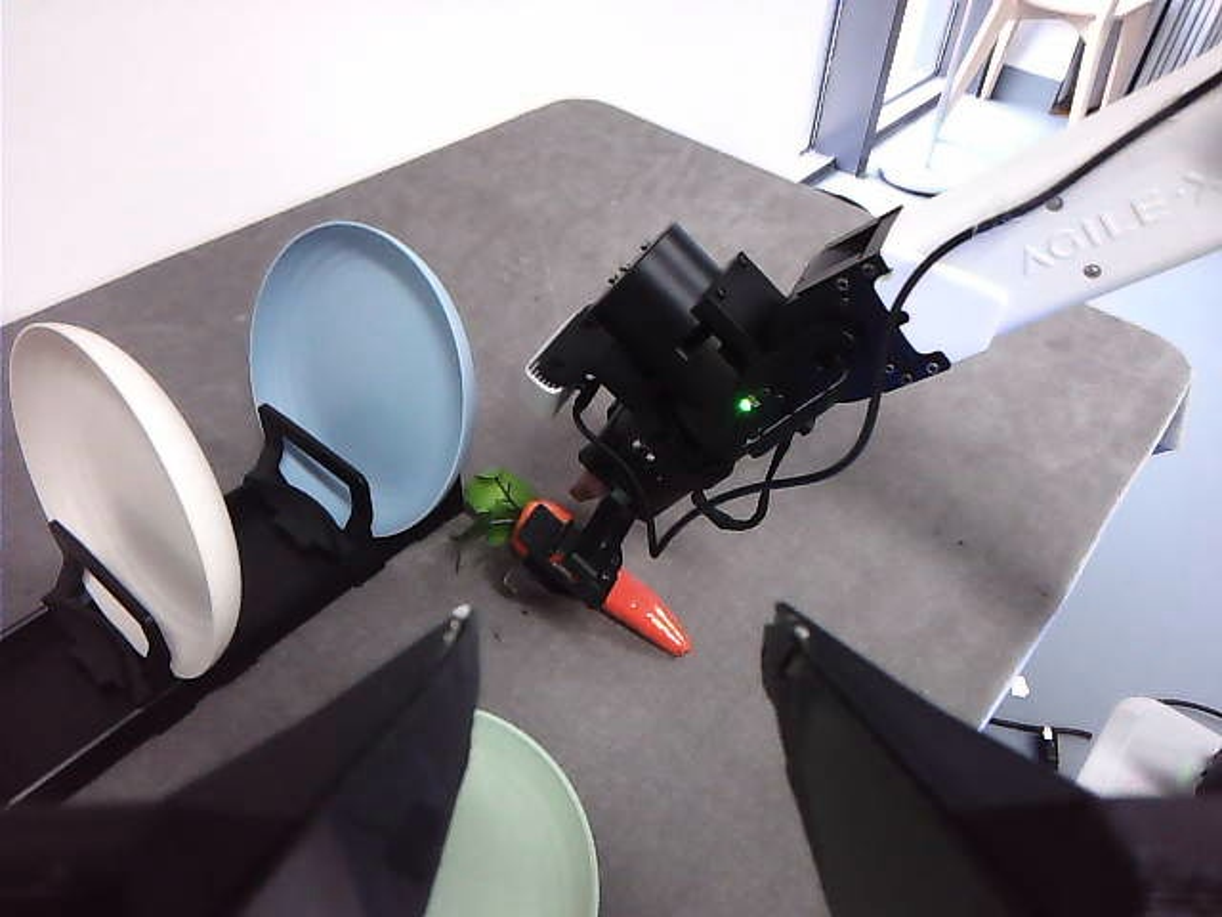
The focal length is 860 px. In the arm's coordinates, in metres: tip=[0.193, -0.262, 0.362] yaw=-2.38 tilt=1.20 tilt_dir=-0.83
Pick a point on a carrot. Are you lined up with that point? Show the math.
Carrot: pixel (642, 610)
Going straight down, the gripper lands: below the image
Error right in the image ≈ 0.028 m
Error up in the image ≈ 0.269 m
Image right, in the arm's axes = (cos(yaw), sin(yaw)) = (cos(-2.38), sin(-2.38)) = (-0.724, -0.690)
Image up, in the arm's axes = (-sin(yaw), cos(yaw)) = (0.690, -0.724)
Move = error right * image right + error up * image up = 0.028 * (-0.724, -0.690) + 0.269 * (0.690, -0.724) = (0.165, -0.214) m
Goal = tip + move = (0.193, -0.262) + (0.165, -0.214) = (0.358, -0.476) m
Length of the move = sqrt(0.165^2 + (-0.214)^2) = 0.270 m
Lined up (within 0.02 m)? 0.270 >= 0.02, so no
